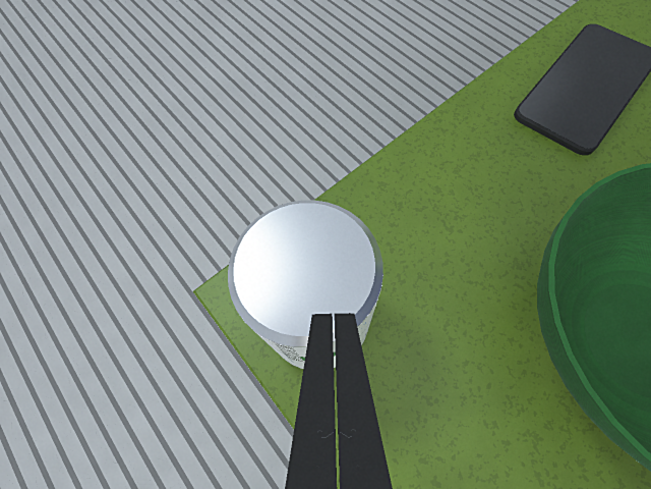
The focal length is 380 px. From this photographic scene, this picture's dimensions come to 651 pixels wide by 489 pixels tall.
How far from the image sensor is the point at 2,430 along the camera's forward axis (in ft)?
3.58

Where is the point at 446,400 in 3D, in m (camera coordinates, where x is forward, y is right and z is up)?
(0.250, 0.080, -0.104)

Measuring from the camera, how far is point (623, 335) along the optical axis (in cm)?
25.9

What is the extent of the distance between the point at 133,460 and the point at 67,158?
1.14 m

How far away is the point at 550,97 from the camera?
1.119ft

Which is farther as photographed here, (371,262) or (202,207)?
(202,207)

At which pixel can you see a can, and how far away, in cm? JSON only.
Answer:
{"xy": [304, 273], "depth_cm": 17.4}

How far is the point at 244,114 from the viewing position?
1.54 meters

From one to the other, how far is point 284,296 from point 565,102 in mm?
325

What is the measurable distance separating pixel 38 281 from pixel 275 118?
1.02 meters

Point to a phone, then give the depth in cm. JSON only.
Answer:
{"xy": [586, 89], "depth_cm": 34.3}

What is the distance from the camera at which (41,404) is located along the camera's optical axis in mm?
1114

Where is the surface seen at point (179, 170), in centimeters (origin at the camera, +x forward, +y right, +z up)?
(143.7, -55.6, 28.1)

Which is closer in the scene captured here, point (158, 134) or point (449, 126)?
point (449, 126)

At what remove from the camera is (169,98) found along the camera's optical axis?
1590 millimetres

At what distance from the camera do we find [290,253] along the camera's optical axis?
17.8 centimetres

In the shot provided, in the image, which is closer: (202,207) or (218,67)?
(202,207)

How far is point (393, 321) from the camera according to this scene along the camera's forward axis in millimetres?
273

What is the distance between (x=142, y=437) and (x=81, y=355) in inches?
12.96
